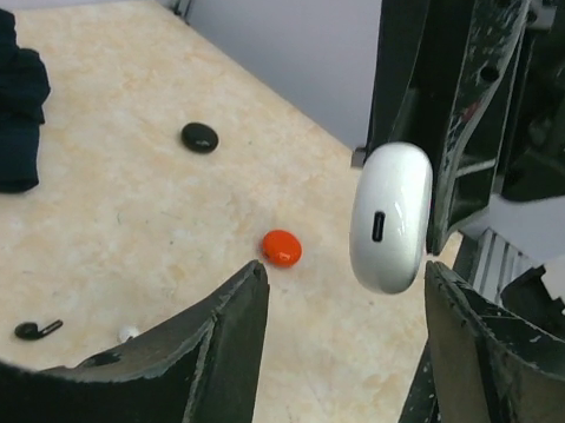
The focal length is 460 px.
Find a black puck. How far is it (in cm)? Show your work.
Location: (198, 137)
Edges: (182, 137), (217, 137)
Apparent size = 217 - 182 = 35 px
Real size: about 4.6 cm
Depth = focal length * real size / apparent size = 460 * 4.6 / 35 = 60.5 cm
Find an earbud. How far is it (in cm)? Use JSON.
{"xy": [27, 331], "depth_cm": 35.6}
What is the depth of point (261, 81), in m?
0.819
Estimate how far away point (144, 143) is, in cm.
57.0
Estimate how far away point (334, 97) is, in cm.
85.9
